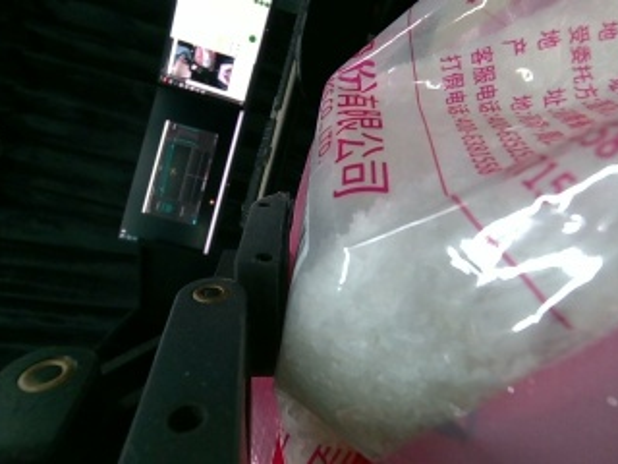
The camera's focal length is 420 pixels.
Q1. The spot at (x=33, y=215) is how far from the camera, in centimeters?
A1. It's roughly 208.0cm from the lens.

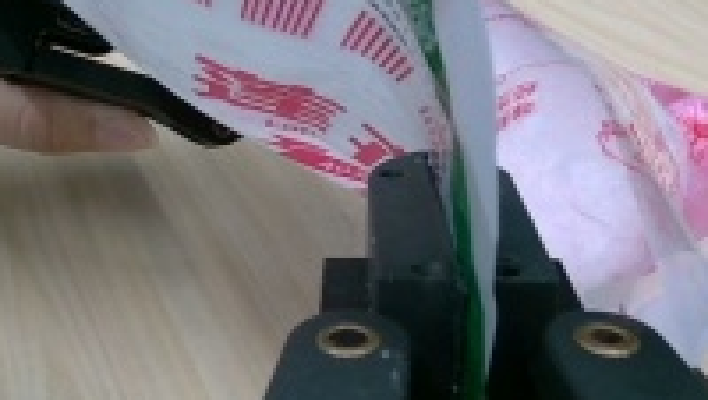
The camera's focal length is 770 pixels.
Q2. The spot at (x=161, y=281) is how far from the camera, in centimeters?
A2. It's roughly 27.2cm from the lens.

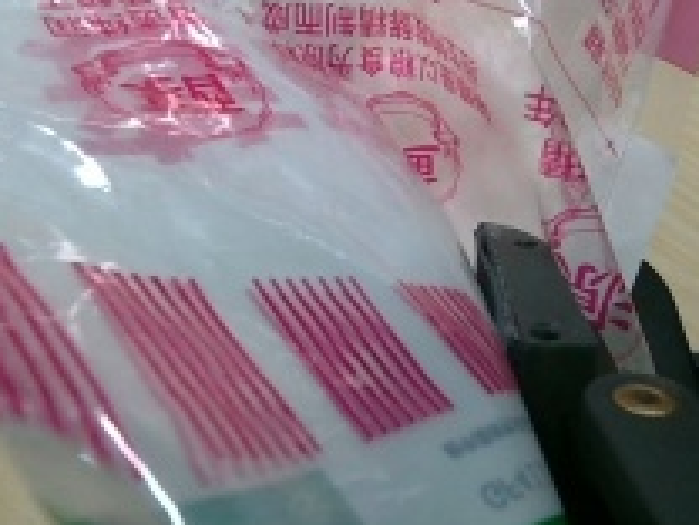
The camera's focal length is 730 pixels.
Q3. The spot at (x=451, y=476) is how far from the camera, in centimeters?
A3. It's roughly 6.8cm from the lens.

